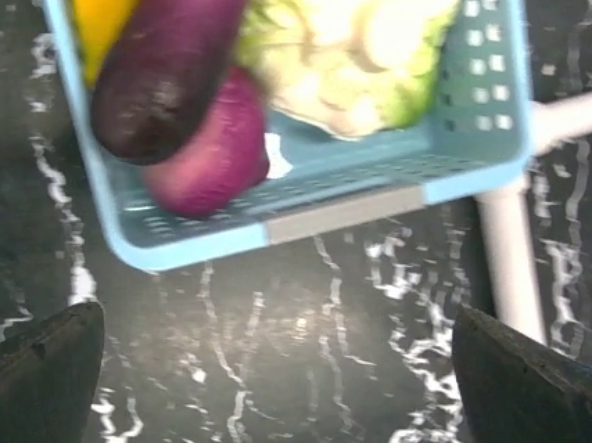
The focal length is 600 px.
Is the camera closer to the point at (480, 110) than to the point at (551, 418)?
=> nope
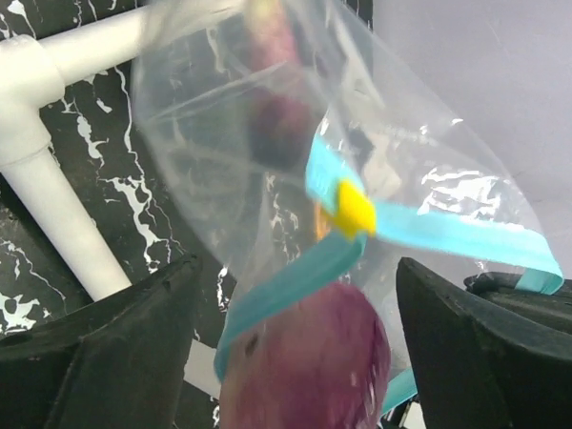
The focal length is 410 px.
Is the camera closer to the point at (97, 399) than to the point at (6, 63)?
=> yep
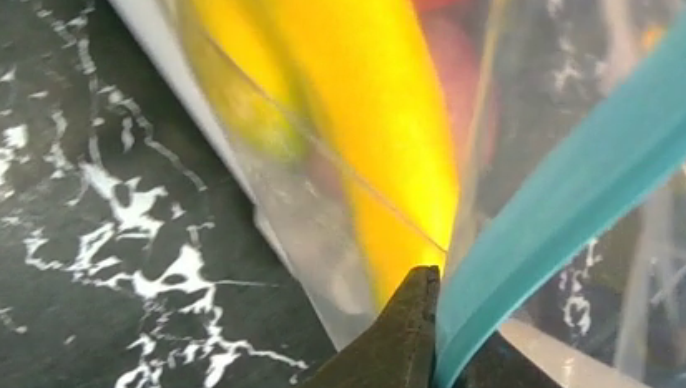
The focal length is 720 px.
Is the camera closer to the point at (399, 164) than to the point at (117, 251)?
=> yep
